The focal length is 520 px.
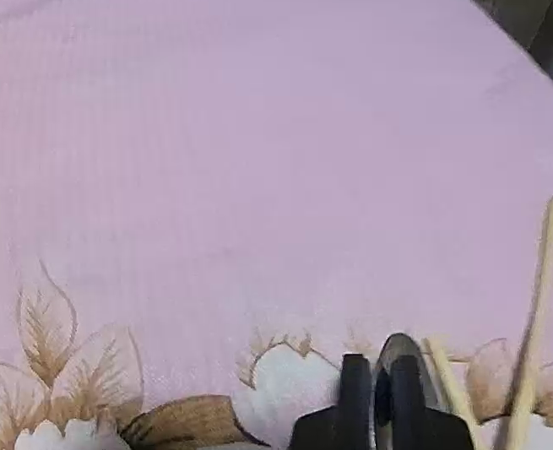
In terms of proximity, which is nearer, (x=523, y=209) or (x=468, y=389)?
(x=468, y=389)

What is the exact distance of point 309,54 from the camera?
9.06 inches

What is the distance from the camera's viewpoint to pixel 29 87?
18.5cm

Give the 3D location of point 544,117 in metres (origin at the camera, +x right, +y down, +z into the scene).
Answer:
(0.134, -0.056, 0.235)

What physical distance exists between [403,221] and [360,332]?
4.7 cm

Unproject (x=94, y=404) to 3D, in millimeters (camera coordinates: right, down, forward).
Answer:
(-46, 43, 117)

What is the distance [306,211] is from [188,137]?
0.05 meters

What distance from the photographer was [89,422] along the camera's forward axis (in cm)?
11.3

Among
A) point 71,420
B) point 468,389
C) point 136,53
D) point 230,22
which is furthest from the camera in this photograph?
point 230,22

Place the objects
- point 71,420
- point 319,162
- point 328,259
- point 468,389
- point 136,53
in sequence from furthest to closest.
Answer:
1. point 136,53
2. point 319,162
3. point 328,259
4. point 468,389
5. point 71,420

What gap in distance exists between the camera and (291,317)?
144 millimetres

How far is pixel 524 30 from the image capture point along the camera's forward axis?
0.76m

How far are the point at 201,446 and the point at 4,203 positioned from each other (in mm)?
99

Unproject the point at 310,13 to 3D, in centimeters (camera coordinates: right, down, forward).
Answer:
(1.4, -11.0, 25.6)

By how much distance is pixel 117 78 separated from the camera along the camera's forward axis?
198 millimetres

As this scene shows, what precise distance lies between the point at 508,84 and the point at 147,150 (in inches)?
7.40

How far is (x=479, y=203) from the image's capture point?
0.607 feet

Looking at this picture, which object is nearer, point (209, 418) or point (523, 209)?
point (209, 418)

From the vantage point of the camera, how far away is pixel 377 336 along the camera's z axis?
0.471 feet

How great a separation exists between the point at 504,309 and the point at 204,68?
149mm

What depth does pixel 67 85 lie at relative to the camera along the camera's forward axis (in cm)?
19.0

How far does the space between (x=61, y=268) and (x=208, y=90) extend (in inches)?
3.72

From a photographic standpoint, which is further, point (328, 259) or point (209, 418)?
point (328, 259)
